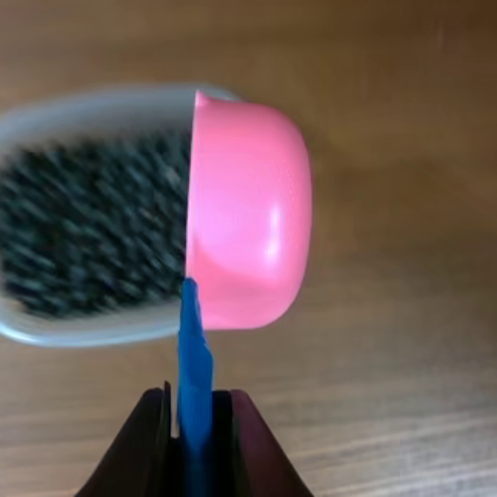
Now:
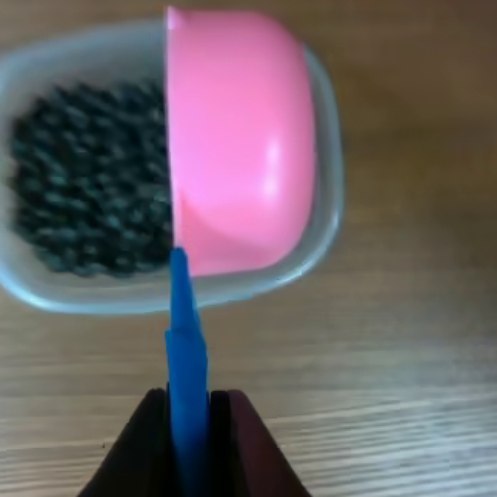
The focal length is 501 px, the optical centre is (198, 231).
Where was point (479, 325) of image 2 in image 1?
[444, 354]
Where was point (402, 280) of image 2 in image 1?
[366, 314]
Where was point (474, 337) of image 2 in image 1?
[441, 366]
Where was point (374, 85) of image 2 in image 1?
[322, 138]
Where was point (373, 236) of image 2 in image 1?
[334, 273]
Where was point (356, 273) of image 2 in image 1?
[321, 309]
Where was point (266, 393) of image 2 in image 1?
hidden
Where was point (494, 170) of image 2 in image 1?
[439, 207]
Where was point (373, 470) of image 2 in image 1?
out of view
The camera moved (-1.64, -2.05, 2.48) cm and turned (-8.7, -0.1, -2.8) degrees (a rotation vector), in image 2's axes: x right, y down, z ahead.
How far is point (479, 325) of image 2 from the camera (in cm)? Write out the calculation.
In image 1: (444, 354)
Lens distortion: small
With the camera's turn undone = (444, 354) rotated by (8.7, 0.1, 2.8) degrees = (434, 287)
Shift in x = 434 - 479 = -45 px
Pixels from centre = 434 - 198 = 236 px
Depth = (focal length × move right - pixels from centre × move ahead) / shift = (501 × (-1.64) - 236 × 2.48) / (-45) = (-821.64 - 585.28) / (-45) = -1406.92 / (-45) = 31.3 cm
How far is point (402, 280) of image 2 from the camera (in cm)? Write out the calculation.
In image 1: (366, 314)
Lens distortion: small
With the camera's turn undone = (366, 314) rotated by (8.7, 0.1, 2.8) degrees = (362, 245)
Shift in x = 362 - 402 = -40 px
Pixels from centre = 362 - 198 = 164 px
Depth = (focal length × move right - pixels from centre × move ahead) / shift = (501 × (-1.64) - 164 × 2.48) / (-40) = (-821.64 - 406.72) / (-40) = -1228.36 / (-40) = 30.7 cm
